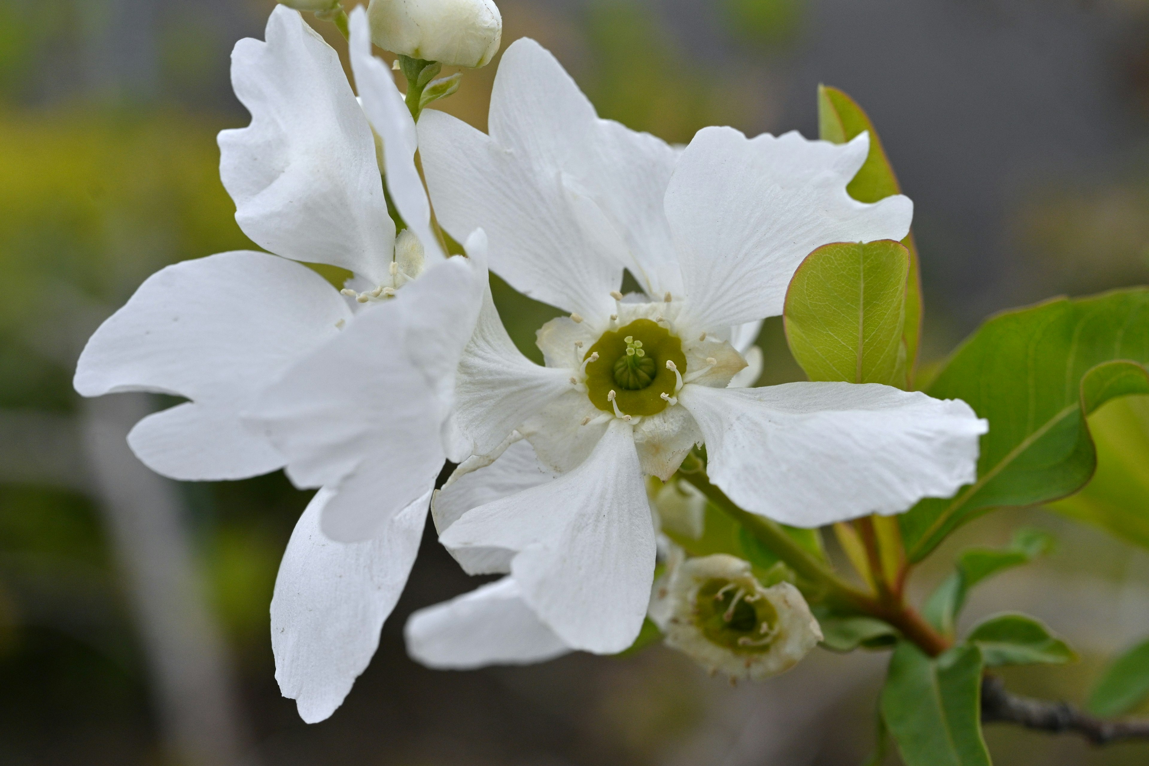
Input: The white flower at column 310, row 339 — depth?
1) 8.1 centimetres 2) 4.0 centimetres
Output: 1
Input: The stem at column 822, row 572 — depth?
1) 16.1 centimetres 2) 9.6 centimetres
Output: 2
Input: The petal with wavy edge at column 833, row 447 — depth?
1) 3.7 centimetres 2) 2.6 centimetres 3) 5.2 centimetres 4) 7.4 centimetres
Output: 4
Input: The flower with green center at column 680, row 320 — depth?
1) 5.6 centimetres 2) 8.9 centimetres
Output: 2
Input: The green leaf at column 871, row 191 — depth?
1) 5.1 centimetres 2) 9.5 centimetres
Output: 2
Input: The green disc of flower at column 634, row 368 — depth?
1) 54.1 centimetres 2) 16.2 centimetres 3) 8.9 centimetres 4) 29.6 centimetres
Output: 3
